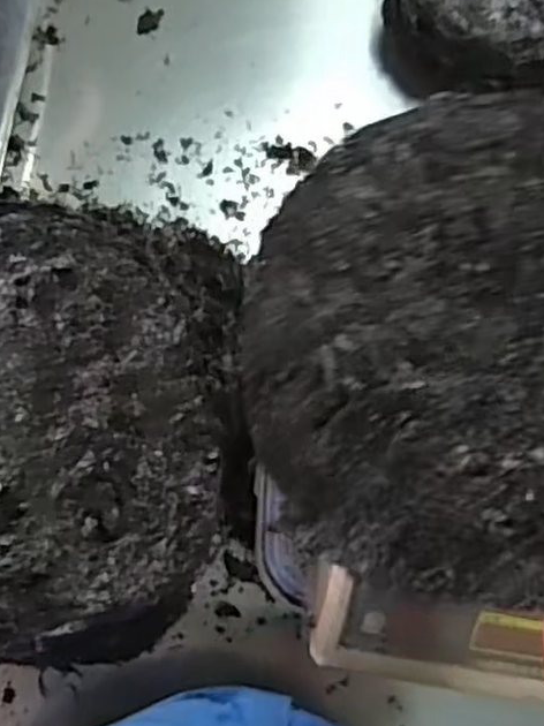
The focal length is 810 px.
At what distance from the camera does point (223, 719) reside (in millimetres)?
586

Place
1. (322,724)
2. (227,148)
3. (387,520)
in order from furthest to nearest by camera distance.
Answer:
1. (227,148)
2. (322,724)
3. (387,520)

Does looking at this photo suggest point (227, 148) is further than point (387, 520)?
Yes

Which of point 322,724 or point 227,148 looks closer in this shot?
point 322,724

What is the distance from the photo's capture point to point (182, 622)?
734 mm

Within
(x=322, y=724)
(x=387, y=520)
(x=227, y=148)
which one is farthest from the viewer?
(x=227, y=148)

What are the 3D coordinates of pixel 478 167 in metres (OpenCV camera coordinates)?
(0.082, -0.079, 0.345)

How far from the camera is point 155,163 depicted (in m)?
0.838

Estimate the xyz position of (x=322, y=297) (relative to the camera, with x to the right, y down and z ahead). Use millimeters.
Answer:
(19, -27, 345)

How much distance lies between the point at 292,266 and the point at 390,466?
0.093m

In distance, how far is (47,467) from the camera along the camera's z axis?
0.365 metres

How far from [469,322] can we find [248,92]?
0.591 meters

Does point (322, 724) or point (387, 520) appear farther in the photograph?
point (322, 724)

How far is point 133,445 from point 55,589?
0.273 ft

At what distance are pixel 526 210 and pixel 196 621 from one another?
1.705ft

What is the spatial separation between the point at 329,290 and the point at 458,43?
583 mm

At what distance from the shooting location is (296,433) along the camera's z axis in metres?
0.345

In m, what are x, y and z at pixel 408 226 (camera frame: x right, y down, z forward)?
(0.054, -0.056, 0.347)

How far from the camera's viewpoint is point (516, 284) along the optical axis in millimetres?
350

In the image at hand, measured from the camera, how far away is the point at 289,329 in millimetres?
348

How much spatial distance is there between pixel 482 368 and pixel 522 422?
0.028 m

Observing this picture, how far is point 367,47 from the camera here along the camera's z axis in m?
0.916

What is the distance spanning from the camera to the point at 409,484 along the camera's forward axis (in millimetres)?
355
